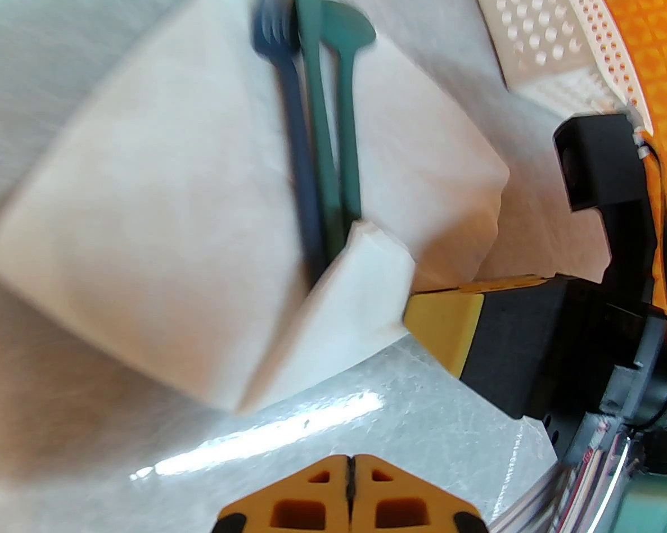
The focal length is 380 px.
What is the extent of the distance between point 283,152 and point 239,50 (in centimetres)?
5.1

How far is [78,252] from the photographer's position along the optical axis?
104mm

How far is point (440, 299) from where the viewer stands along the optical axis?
5.89 inches

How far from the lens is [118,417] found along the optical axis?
0.355ft

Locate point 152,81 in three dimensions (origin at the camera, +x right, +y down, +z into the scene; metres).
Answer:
(-0.069, -0.071, 0.117)

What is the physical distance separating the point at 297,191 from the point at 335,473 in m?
0.104

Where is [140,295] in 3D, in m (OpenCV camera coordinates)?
(-0.065, 0.009, 0.115)

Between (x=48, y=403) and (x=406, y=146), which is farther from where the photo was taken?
(x=406, y=146)

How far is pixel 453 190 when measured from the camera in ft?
0.634

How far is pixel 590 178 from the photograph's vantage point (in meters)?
0.126

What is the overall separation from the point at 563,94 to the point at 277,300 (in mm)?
252

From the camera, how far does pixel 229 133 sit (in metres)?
0.133

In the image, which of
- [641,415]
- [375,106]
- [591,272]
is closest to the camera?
[641,415]

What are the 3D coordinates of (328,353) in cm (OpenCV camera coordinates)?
(-0.2, 3.5, 14.8)

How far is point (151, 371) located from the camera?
0.115 m

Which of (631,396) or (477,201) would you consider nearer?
(631,396)

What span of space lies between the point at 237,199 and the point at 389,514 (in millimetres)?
113

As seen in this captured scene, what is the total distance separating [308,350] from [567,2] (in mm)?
268

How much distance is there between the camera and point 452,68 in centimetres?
20.3

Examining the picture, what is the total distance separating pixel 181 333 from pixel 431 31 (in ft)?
0.721

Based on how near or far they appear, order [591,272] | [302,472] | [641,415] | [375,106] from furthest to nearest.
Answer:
[591,272] > [375,106] > [641,415] > [302,472]

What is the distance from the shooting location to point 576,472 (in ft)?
0.871

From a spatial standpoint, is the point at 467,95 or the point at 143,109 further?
the point at 467,95
